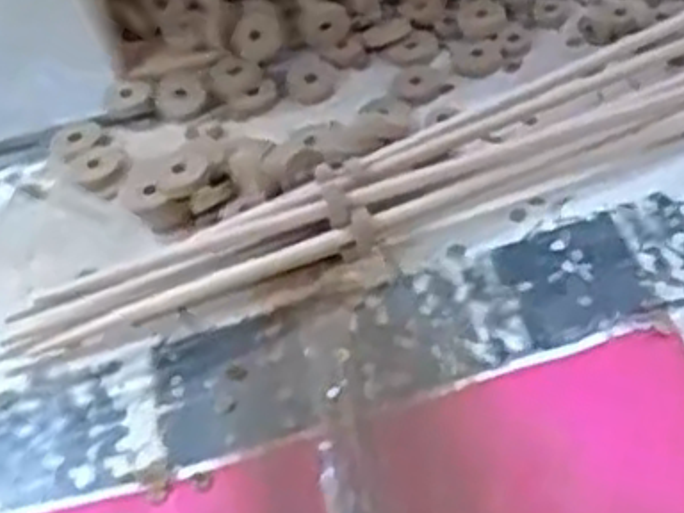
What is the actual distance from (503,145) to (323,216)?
12.5 cm

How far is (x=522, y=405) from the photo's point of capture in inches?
23.30

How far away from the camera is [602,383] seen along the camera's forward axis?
589 mm

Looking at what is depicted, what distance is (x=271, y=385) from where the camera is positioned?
0.642 m

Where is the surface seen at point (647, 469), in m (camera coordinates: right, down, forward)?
(0.148, 0.103, 0.550)

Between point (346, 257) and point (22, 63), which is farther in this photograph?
point (22, 63)

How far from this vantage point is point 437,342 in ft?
2.076

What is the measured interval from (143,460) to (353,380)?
4.54 inches

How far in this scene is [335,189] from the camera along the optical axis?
2.221ft

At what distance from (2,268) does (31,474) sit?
0.163m

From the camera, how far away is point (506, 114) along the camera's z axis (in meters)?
0.729

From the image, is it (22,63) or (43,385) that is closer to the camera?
(43,385)

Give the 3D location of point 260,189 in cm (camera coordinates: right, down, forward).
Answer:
(-4.9, -4.2, 71.1)

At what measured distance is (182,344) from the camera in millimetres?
676

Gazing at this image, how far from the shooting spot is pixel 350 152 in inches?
28.25

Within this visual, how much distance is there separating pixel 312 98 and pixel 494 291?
233 mm

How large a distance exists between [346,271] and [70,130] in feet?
0.845

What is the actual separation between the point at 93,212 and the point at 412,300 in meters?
0.235

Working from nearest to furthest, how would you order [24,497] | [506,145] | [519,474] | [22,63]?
1. [519,474]
2. [24,497]
3. [506,145]
4. [22,63]

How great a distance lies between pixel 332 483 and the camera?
1.920 ft

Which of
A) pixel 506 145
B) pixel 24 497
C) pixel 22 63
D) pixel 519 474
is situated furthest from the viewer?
pixel 22 63

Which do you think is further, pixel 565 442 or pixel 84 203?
pixel 84 203

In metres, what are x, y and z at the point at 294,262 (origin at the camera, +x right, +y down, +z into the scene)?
(-0.027, 0.003, 0.686)
